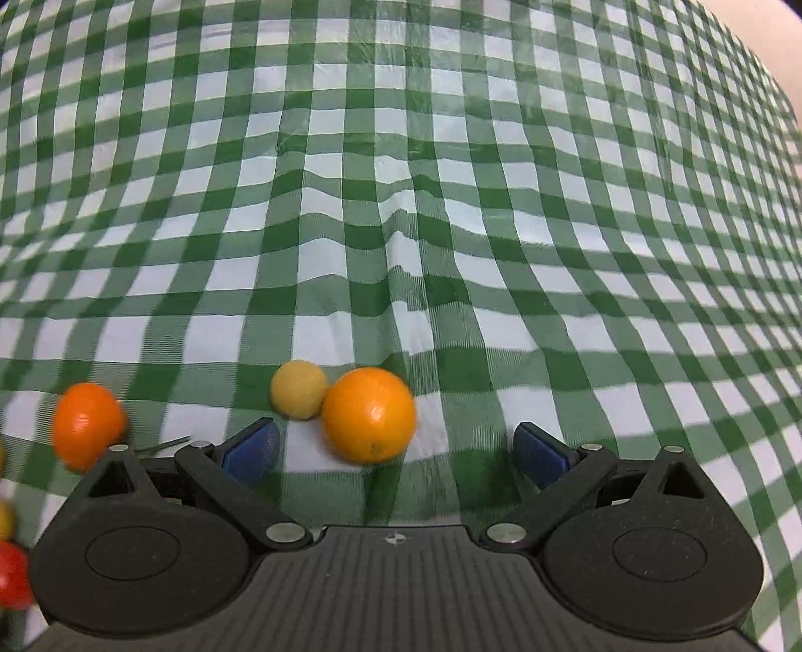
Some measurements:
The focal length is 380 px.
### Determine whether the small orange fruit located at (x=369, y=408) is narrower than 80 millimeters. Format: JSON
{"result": true}

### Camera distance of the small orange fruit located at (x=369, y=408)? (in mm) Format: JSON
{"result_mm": 135}

